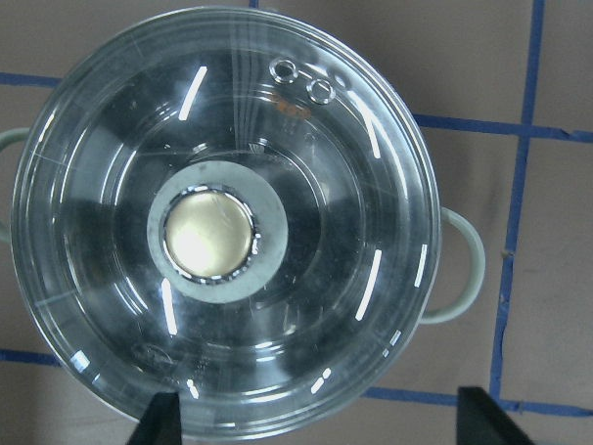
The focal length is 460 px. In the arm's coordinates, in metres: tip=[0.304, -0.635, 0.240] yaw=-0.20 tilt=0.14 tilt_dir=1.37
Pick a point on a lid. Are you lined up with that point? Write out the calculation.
Lid: pixel (226, 239)
Going straight down, the gripper lands at: (297, 308)
Gap right in the picture: about -0.034 m
Gap up in the picture: about 0.057 m
Picture right, in the arm's axes = (cos(yaw), sin(yaw)) = (cos(-0.20), sin(-0.20)) = (0.980, -0.199)
Picture up, in the arm's axes = (-sin(yaw), cos(yaw)) = (0.199, 0.980)
Move = gap right * picture right + gap up * picture up = -0.034 * (0.980, -0.199) + 0.057 * (0.199, 0.980) = (-0.022, 0.063) m
Goal = tip + move = (0.304, -0.635) + (-0.022, 0.063) = (0.282, -0.572) m
Distance to move = sqrt((-0.022)^2 + 0.063^2) = 0.067 m
Lined up (within 0.02 m)? 0.067 >= 0.02, so no
